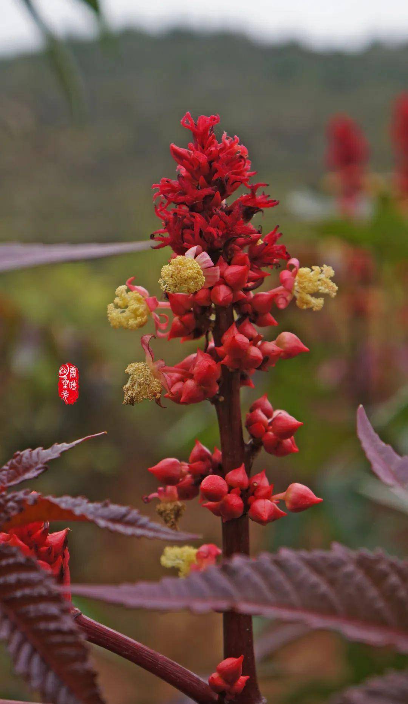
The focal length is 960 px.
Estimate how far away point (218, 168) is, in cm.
30.4
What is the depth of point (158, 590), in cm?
23.1
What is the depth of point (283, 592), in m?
0.241
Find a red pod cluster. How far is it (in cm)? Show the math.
Position in the image: (229, 678)
Edge pixels: (221, 693), (240, 655)
Size in pixels = sqrt((240 - 221)^2 + (693 - 655)^2) = 42 px
Physical size: about 1.3 cm
Depth = focal length * physical size / size in pixels = 960 * 1.3 / 42 = 29.7 cm
